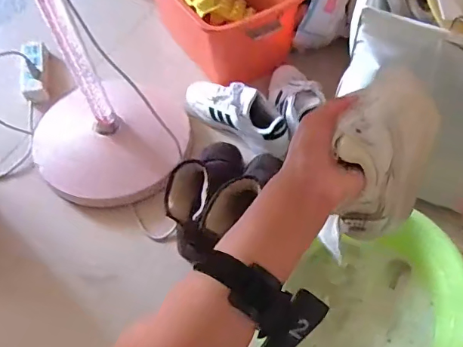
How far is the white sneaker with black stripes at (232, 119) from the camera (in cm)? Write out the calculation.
Edges: (188, 87), (288, 147)
Actual size: about 26.2 cm
Apparent size = sqrt((288 - 188)^2 + (147 - 87)^2) = 117 px
Focal length: about 450 px
Depth = focal length * actual size / apparent size = 450 * 26.2 / 117 = 100.8 cm
